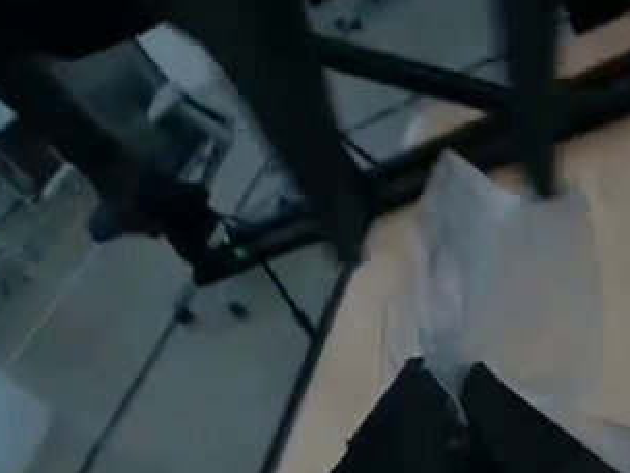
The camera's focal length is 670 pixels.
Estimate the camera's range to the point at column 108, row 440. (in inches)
95.5 inches
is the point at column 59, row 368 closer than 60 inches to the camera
no
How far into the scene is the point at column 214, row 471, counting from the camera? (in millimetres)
1888 millimetres
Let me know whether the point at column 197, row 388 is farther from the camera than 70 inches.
yes
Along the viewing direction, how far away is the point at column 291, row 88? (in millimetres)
123 millimetres
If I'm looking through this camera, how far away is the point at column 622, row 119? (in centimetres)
53.8 centimetres
